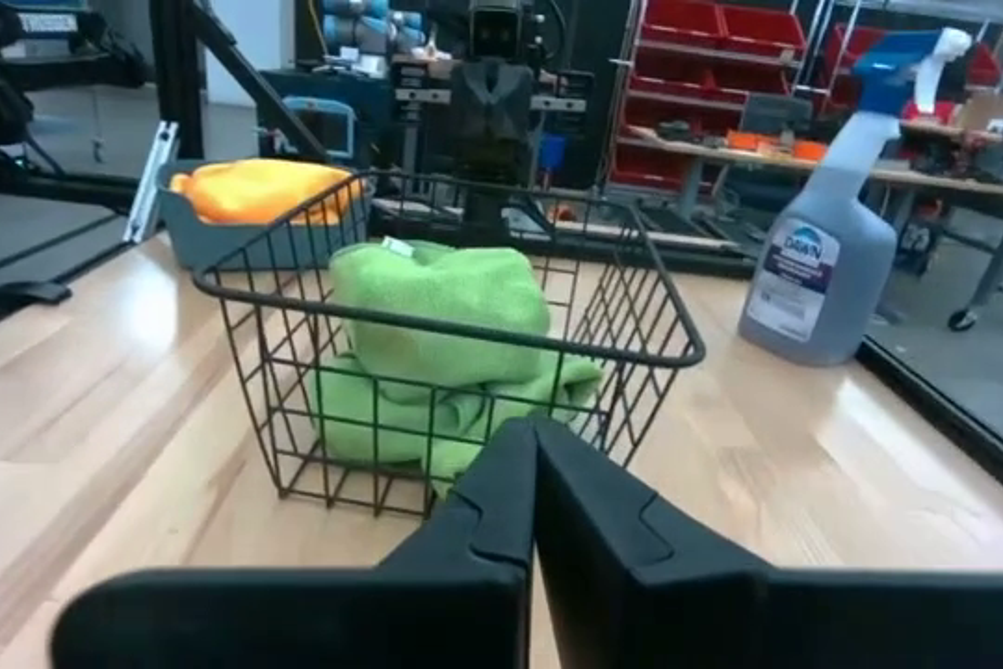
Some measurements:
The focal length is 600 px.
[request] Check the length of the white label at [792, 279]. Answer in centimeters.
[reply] Roughly 9.3 cm at its longest.
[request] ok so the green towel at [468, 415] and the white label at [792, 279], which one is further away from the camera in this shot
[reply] The white label, it's more distant.
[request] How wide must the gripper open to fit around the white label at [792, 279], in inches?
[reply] Around 2.3 in, I'd say.
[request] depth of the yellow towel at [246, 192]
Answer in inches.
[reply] Maybe 22.2 in.
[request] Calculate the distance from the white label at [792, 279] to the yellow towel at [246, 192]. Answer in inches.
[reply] approx 19.7 in
